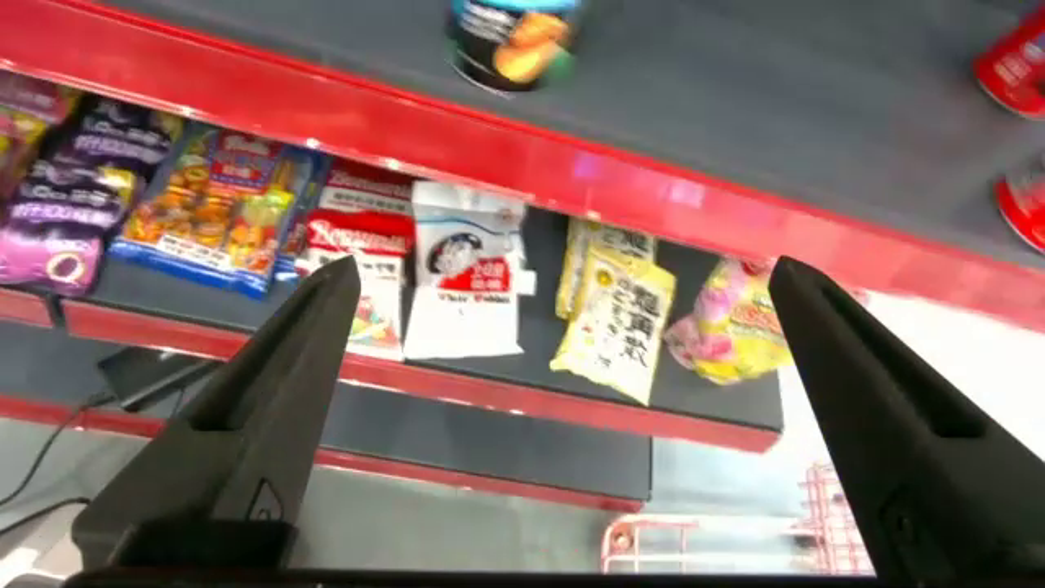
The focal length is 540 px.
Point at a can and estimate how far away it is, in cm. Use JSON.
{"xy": [513, 33], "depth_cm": 23.8}
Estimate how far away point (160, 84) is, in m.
0.255
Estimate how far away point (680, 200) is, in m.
0.295
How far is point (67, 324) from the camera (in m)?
0.585
